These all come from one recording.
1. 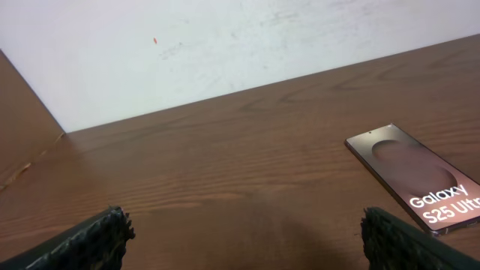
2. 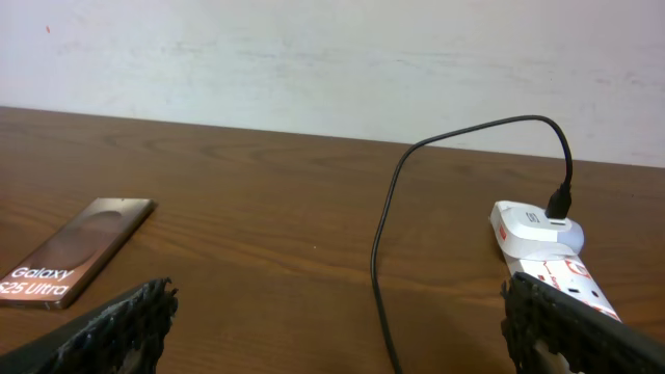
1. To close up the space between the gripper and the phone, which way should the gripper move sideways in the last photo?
Left
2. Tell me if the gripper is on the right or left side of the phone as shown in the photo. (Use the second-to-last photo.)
Left
